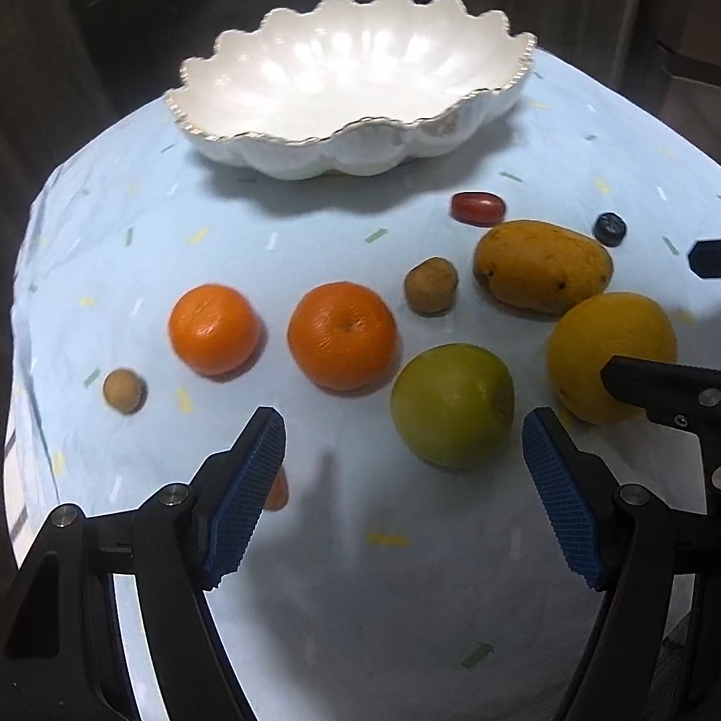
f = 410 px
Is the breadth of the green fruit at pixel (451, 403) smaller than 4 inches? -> Yes
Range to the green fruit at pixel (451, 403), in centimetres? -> 13.9 centimetres
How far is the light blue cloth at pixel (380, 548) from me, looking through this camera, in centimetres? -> 14.5 centimetres
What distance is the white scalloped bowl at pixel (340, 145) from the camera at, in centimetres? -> 20.1 centimetres
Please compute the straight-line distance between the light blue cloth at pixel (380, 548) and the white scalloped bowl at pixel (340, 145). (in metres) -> 0.190 metres
